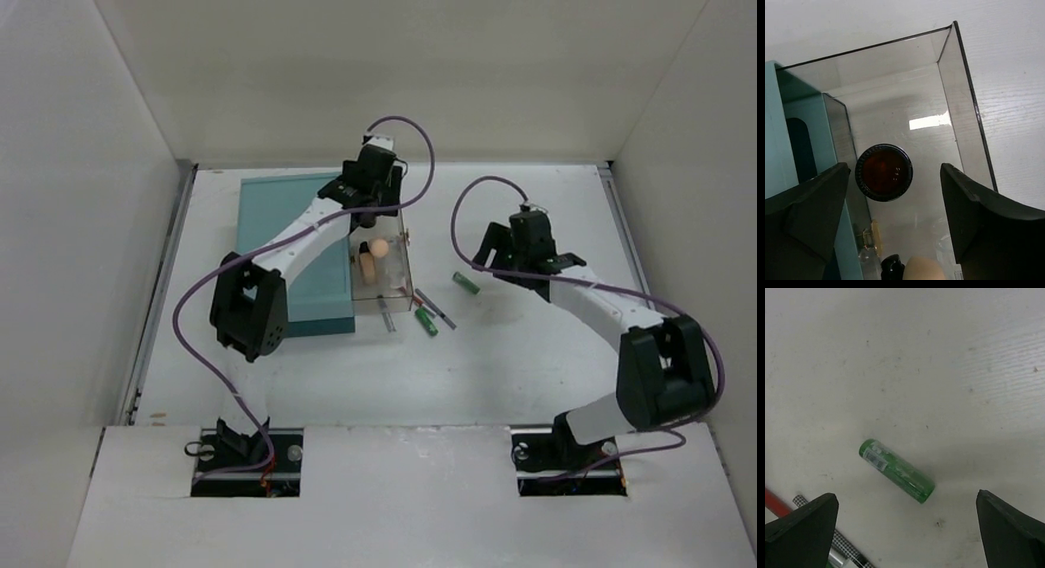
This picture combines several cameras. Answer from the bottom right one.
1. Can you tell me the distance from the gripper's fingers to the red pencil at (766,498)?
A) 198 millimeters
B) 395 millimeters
A)
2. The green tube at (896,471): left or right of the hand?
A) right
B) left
B)
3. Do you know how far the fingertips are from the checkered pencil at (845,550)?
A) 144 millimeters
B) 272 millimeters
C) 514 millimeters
A)
